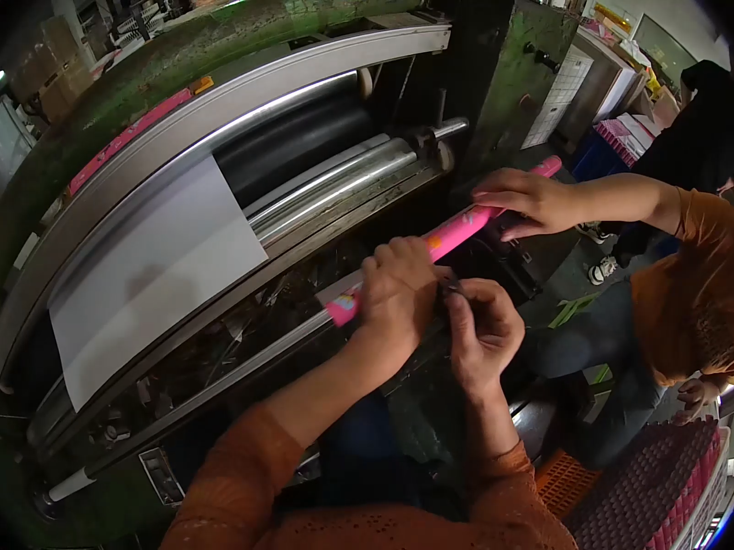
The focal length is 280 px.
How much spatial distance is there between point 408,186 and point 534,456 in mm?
936

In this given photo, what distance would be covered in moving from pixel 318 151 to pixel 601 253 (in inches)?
63.35

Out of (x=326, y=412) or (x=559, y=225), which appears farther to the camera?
(x=559, y=225)

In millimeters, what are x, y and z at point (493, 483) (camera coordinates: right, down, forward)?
(168, 273, 265)

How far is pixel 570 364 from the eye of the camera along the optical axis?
0.581 meters

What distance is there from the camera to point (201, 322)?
306mm

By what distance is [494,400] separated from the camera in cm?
25.4

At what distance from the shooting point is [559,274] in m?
1.213

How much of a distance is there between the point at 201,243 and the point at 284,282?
2.071 ft

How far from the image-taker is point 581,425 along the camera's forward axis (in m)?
0.716

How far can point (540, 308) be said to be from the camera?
1.189 metres

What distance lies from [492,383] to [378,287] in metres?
0.149

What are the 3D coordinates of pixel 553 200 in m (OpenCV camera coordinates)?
(0.228, -0.093, 0.281)

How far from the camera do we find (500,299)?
220 millimetres

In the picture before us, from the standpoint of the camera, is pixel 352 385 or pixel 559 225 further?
pixel 559 225

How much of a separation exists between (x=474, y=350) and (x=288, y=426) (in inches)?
7.49

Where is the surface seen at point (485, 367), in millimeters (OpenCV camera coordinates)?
(109, 85, 233)

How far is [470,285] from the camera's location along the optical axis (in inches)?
9.21

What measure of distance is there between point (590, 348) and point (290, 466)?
73.7cm

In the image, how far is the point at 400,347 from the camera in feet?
0.886
